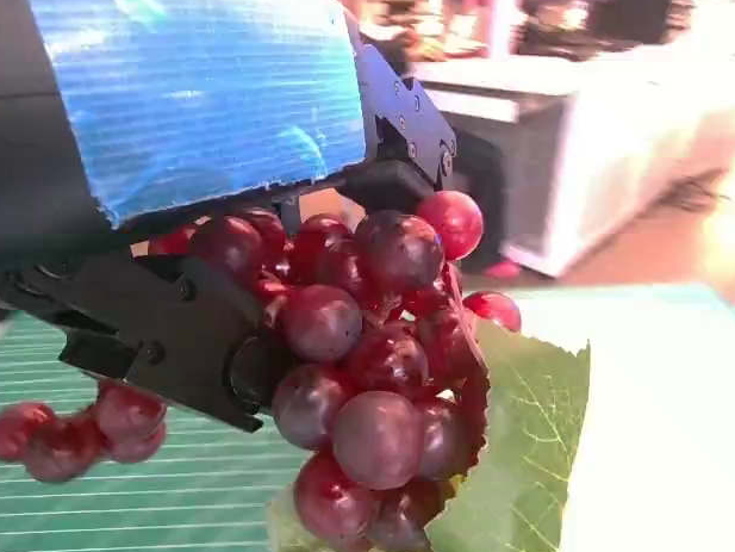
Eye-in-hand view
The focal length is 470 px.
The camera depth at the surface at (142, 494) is 249 mm.
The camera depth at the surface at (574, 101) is 1435 mm.
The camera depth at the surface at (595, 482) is 241 mm.
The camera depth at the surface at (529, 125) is 1531 mm.
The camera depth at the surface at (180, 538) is 227 mm.
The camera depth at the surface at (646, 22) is 2038 mm.
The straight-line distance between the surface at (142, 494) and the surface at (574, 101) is 1554 mm.
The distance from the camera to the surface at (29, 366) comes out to 334 mm.
